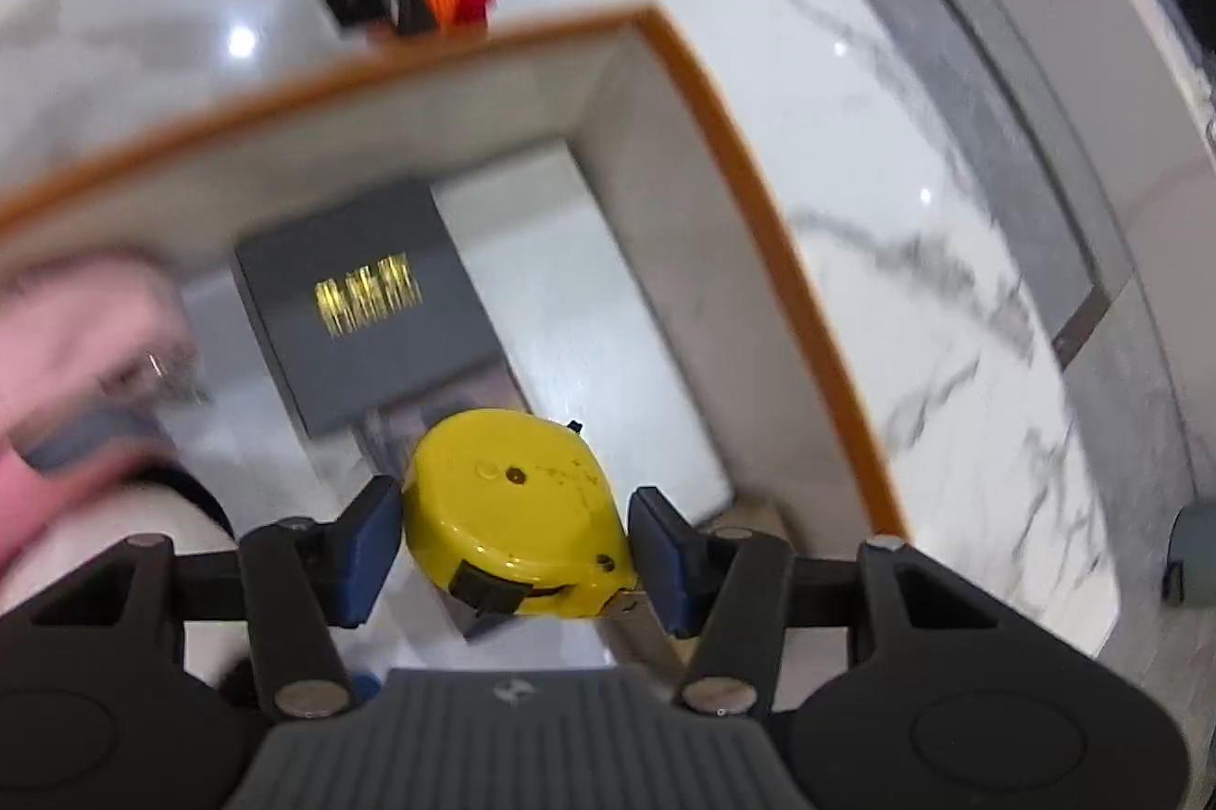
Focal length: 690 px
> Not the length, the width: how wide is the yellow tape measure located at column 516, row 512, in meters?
Just about 0.040 meters.
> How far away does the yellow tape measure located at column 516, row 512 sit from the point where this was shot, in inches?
4.8 inches, roughly.
